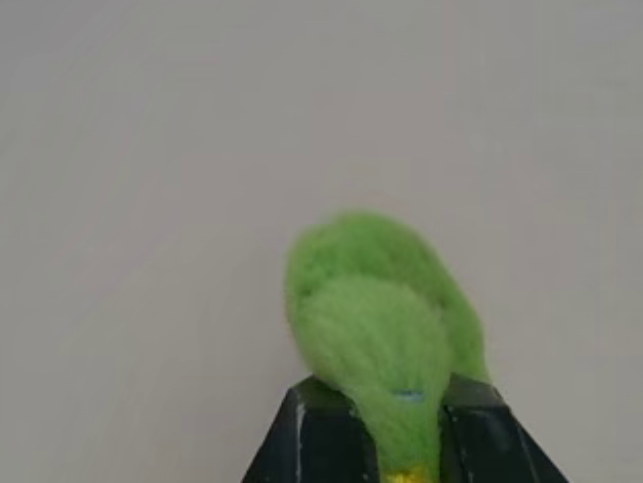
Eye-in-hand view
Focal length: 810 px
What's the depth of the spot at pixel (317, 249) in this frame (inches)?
Roughly 4.3 in.
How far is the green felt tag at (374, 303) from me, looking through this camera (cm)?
Its depth is about 9.3 cm.
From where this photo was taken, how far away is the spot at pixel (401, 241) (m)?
Roughly 0.109 m from the viewpoint.
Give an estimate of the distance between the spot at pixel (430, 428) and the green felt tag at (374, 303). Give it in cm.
roughly 1.9 cm
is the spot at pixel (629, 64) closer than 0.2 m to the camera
no
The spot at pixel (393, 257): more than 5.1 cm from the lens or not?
yes
